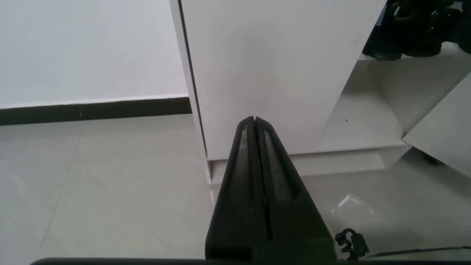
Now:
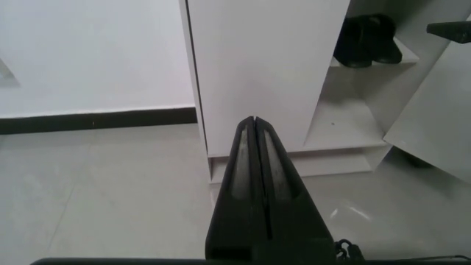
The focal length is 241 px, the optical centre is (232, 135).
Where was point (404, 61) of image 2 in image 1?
[441, 53]
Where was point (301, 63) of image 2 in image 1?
[321, 60]
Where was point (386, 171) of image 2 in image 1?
[401, 170]
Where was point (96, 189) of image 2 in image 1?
[85, 189]
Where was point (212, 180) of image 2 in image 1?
[212, 181]
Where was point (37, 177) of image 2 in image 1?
[20, 175]
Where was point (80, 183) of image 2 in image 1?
[68, 183]
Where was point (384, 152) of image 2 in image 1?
[402, 151]
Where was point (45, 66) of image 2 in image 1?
[17, 52]
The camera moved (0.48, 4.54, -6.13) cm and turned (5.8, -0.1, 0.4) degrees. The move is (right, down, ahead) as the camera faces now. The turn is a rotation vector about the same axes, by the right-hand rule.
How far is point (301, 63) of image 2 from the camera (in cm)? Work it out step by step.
Same point in image 1: (321, 60)
Lens distortion: small
With the camera's turn undone = (321, 60) rotated by (-5.8, 0.1, -0.4) degrees = (319, 85)
Parallax in y = 85 − 63 = 22 px
Pixels from centre = 85 − 135 = -50 px
Depth = (focal length × move down − pixels from centre × move ahead) / parallax = (241 × 4.54 − (-50) × (-6.13)) / 22 = (1094.14 − 306.5) / 22 = 787.64 / 22 = 35.8 cm
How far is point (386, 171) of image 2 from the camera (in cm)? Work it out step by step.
Same point in image 1: (401, 170)
Lens distortion: small
With the camera's turn undone = (401, 170) rotated by (-5.8, 0.1, -0.4) degrees = (405, 194)
Parallax in y = 194 − 171 = 23 px
Pixels from centre = 194 − 135 = 59 px
Depth = (focal length × move down − pixels from centre × move ahead) / parallax = (241 × 4.54 − 59 × (-6.13)) / 23 = (1094.14 − (-361.67)) / 23 = 1455.81 / 23 = 63.3 cm
